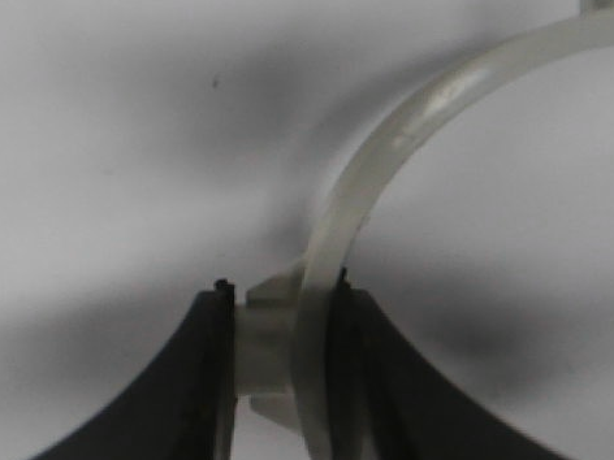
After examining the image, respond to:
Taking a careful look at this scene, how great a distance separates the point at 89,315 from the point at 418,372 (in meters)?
0.093

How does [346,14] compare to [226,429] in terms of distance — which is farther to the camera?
[346,14]

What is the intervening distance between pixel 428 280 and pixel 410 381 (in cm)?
8.0

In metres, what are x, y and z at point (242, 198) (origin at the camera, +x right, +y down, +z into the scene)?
(-0.016, -0.008, 0.157)

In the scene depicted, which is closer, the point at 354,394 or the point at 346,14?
the point at 354,394

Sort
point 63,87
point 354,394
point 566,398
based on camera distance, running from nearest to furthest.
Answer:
1. point 354,394
2. point 63,87
3. point 566,398

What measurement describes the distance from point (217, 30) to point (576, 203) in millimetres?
103

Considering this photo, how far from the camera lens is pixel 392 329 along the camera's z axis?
0.354 feet

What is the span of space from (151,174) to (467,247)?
0.083 meters

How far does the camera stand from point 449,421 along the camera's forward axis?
7.9cm

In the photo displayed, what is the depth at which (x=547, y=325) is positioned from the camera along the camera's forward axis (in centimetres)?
17.4

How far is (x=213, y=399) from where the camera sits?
0.314ft

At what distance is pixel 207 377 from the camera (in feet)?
0.307

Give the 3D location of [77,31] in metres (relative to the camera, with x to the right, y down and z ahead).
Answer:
(-0.054, -0.047, 0.147)

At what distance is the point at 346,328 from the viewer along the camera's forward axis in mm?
112

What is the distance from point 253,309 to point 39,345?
6.0 cm

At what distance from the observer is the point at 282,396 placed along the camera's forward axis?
0.137 metres

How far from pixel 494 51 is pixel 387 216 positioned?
2.20 inches

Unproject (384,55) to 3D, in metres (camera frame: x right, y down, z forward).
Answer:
(0.019, -0.044, 0.158)

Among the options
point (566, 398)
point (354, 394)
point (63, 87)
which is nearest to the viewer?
point (354, 394)

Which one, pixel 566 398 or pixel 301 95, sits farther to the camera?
pixel 566 398

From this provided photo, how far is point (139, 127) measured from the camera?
0.152 meters

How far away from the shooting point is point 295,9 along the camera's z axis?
0.154 m
